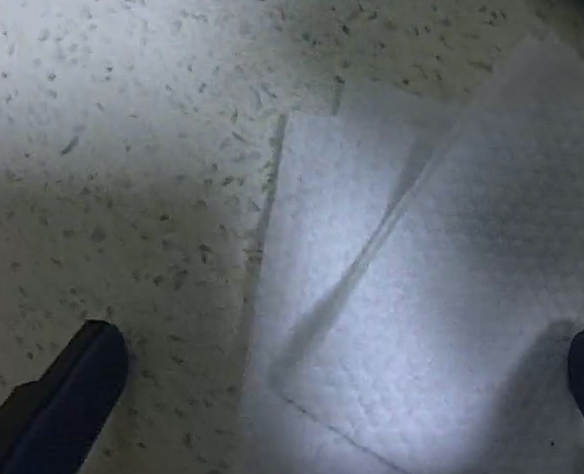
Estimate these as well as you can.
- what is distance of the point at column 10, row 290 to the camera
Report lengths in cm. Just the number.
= 12
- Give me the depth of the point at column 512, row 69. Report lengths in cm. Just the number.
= 12
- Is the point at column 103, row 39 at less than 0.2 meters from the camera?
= Yes.
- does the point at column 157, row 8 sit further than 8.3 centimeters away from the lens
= Yes.
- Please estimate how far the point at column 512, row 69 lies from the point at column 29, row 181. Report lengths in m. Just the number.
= 0.12
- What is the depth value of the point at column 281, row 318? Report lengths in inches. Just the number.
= 4
